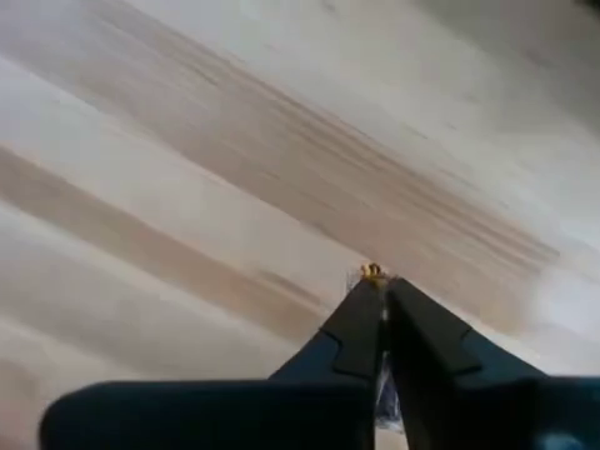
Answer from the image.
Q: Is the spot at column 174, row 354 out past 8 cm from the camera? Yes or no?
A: yes
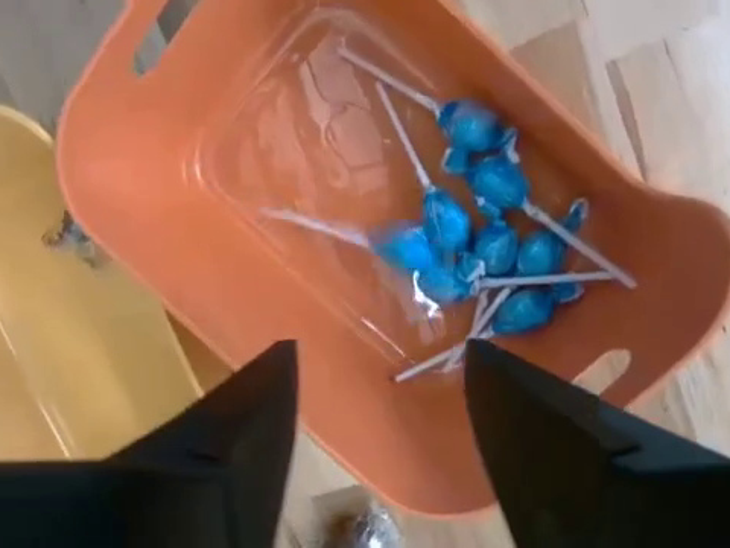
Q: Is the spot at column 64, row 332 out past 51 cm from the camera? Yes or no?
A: no
